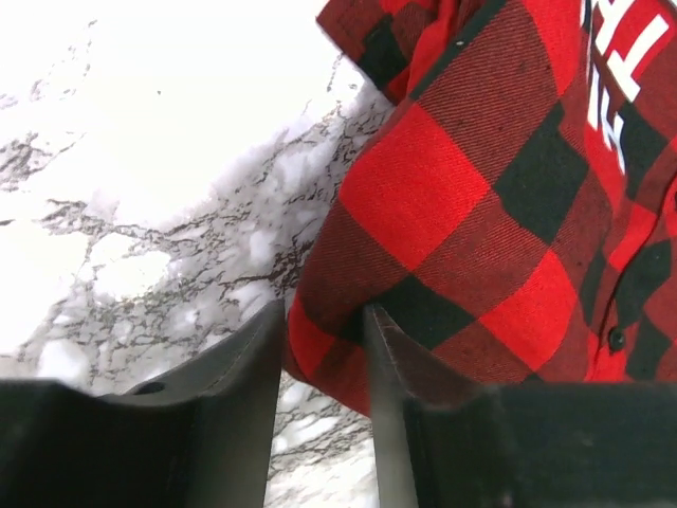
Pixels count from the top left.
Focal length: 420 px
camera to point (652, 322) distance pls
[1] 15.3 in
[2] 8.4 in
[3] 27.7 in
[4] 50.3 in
[2]
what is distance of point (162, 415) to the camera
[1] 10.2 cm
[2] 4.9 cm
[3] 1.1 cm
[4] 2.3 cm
[2]
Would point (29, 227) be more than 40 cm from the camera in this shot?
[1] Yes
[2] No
[2]
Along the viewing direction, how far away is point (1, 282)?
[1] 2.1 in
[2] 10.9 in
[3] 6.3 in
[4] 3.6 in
[3]
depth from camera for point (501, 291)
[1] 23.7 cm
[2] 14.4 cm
[2]
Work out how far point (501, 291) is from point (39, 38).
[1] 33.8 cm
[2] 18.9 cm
[2]
